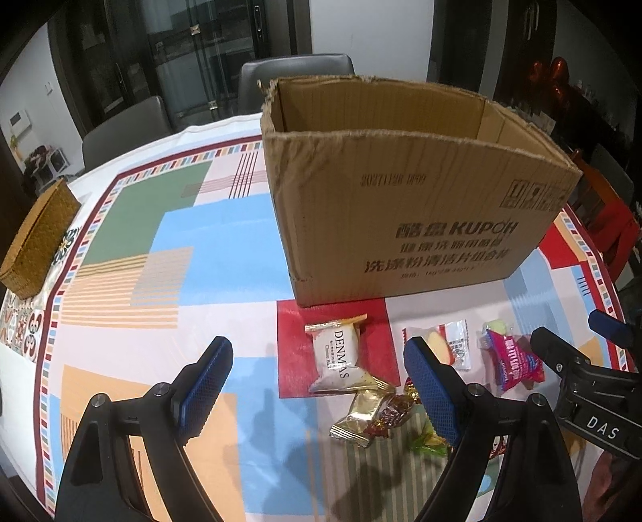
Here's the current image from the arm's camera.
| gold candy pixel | 361,414 |
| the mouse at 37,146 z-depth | Mouse not visible |
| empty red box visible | False |
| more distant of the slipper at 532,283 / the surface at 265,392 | No slipper in view |
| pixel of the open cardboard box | 401,209 |
